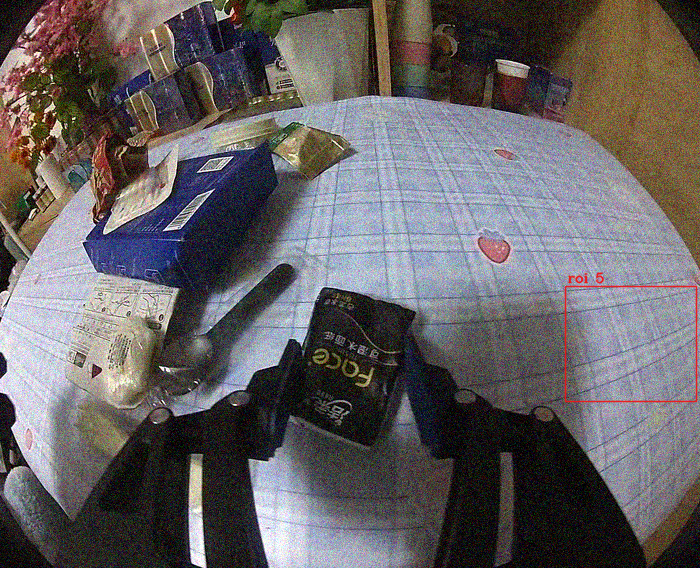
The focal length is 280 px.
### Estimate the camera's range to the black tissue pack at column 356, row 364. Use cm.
11.3 cm

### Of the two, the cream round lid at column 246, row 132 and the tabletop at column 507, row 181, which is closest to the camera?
the tabletop

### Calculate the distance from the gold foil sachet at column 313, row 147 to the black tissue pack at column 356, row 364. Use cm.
19.8 cm

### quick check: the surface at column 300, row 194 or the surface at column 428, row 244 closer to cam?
the surface at column 428, row 244

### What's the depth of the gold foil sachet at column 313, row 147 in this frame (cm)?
22.7 cm

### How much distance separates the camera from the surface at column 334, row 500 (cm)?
9.1 cm

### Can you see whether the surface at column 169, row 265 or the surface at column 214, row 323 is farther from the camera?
the surface at column 214, row 323

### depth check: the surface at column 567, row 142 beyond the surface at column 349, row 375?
yes

